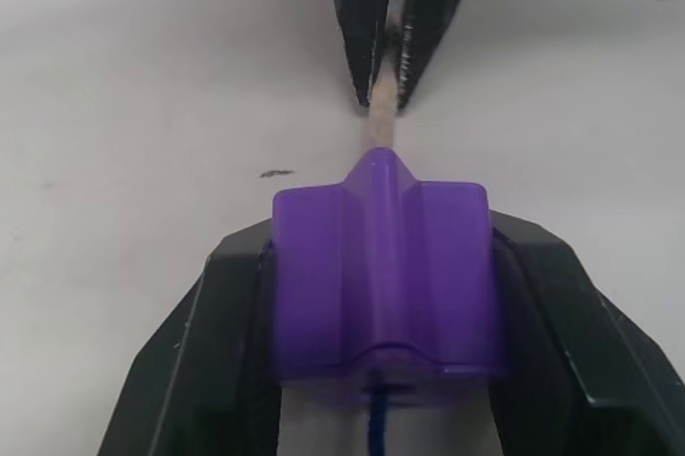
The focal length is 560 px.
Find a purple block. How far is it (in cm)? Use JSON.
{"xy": [386, 301], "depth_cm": 6.7}
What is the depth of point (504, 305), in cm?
7.3
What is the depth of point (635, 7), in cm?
12.8
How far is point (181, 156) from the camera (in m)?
0.112
